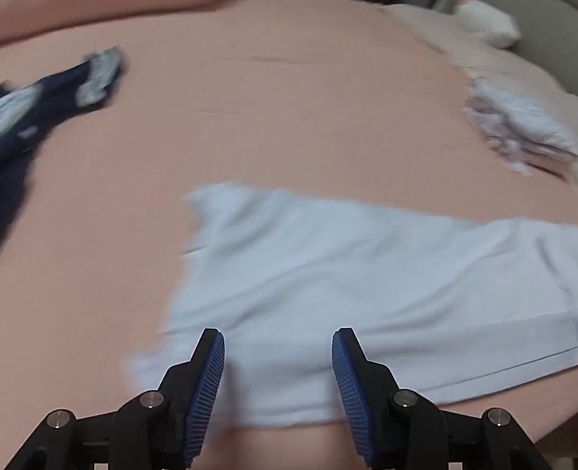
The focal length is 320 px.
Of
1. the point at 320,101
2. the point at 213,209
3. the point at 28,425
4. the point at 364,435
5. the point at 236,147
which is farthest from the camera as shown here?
the point at 320,101

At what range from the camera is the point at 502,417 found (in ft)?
0.203

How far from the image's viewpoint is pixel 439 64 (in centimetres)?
60.3

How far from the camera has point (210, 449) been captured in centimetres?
14.0

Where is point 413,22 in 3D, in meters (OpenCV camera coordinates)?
(0.418, -0.710, 0.846)

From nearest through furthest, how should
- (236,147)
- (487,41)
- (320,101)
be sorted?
(236,147) < (320,101) < (487,41)

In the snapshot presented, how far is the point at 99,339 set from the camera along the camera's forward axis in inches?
6.50

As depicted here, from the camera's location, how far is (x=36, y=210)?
21.4 centimetres

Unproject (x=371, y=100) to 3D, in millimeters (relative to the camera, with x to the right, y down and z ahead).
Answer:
(112, -183, 400)

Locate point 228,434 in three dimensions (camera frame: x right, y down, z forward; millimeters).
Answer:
(-32, 106, 146)

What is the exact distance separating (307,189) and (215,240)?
0.311ft

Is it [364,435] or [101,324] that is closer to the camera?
[364,435]

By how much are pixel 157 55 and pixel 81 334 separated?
1.412 feet

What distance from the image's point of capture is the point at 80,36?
1.607 ft

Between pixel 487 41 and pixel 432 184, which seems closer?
pixel 432 184

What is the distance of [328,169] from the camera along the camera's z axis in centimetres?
29.1

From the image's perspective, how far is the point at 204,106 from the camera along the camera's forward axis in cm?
33.0

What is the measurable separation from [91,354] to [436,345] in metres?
0.207

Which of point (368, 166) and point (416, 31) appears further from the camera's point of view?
point (416, 31)

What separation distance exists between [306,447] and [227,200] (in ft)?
0.572

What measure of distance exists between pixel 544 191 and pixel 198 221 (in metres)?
0.469

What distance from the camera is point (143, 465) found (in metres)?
0.049

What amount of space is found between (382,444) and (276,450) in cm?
11.0
